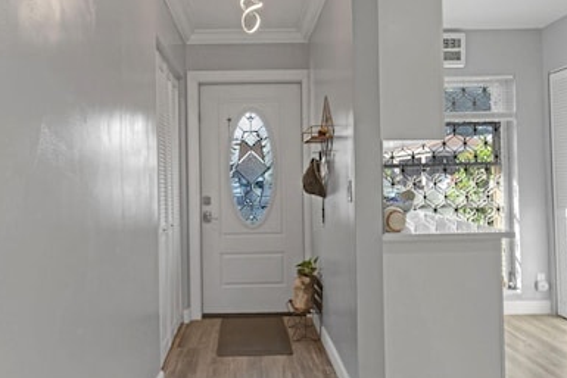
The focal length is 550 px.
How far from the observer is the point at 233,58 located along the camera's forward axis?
187 inches

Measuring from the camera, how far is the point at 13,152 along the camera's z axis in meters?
1.20

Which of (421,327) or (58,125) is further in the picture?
(421,327)

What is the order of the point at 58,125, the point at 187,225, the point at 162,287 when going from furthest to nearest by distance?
1. the point at 187,225
2. the point at 162,287
3. the point at 58,125

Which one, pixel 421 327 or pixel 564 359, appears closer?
pixel 421 327

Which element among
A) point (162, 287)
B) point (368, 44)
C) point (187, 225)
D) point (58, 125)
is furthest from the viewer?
point (187, 225)

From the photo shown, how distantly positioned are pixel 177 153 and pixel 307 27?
1.46 metres

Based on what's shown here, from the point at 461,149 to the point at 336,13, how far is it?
226cm

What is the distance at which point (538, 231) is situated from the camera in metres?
5.01

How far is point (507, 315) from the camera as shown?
5006mm

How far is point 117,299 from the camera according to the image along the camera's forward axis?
213 cm

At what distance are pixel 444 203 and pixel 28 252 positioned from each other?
4218 mm

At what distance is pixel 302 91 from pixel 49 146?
3523 millimetres

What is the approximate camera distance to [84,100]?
1.76 m

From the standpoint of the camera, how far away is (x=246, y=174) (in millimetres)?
4878

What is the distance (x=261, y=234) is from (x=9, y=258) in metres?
3.74

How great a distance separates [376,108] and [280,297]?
2.56 m

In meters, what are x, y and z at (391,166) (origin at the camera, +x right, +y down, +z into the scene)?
(0.94, -0.20, 4.96)

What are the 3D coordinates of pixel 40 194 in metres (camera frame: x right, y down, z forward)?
(-0.62, 0.01, 1.36)

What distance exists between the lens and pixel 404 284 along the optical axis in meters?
2.89

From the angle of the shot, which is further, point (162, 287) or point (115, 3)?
point (162, 287)

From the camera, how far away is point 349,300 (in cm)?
301

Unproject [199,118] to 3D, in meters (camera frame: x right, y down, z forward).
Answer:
(-0.74, -0.62, 4.80)
